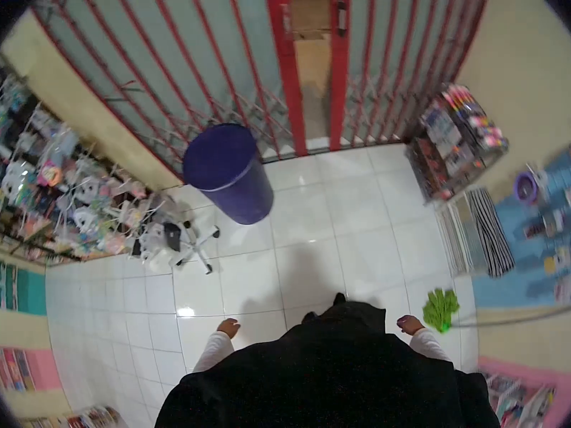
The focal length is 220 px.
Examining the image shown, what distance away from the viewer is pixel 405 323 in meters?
0.56

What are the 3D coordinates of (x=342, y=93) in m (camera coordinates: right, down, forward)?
(0.330, -0.706, 1.115)

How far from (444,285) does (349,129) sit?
1252 millimetres

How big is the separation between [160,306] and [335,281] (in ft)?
4.20

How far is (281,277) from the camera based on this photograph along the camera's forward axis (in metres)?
1.31

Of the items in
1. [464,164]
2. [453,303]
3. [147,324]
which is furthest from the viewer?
[147,324]

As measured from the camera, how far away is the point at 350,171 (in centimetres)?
151.2

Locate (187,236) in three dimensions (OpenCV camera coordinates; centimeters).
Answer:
(-67.7, 15.1, 140.0)

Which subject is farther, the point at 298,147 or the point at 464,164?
the point at 298,147

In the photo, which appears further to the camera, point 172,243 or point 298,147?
point 298,147

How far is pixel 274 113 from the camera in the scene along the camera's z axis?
48.62 inches

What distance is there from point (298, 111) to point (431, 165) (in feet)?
3.00

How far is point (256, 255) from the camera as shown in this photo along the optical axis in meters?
1.38

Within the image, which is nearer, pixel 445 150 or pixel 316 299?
pixel 445 150

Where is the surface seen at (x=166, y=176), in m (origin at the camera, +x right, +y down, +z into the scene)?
(-0.896, -0.288, 1.470)

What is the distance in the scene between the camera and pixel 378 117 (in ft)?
4.26

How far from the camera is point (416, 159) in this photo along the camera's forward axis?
1.37 meters

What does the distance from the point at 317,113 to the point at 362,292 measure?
1.73m

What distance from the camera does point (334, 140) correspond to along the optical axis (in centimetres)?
144.4

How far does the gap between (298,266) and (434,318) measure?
38.45 inches

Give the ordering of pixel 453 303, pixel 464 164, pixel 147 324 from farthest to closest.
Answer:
1. pixel 147 324
2. pixel 453 303
3. pixel 464 164

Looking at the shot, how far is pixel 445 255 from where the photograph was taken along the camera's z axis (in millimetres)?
1193

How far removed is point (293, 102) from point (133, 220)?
0.99 metres
